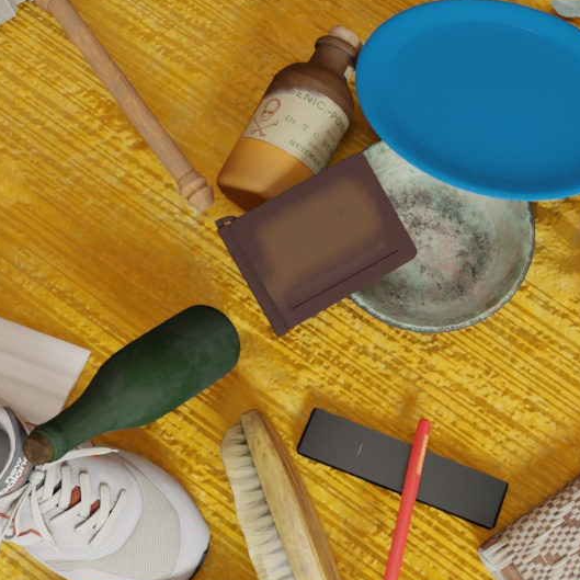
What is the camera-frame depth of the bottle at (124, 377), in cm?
64.7
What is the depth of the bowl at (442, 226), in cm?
75.7
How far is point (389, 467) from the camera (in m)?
0.71
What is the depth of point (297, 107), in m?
0.73
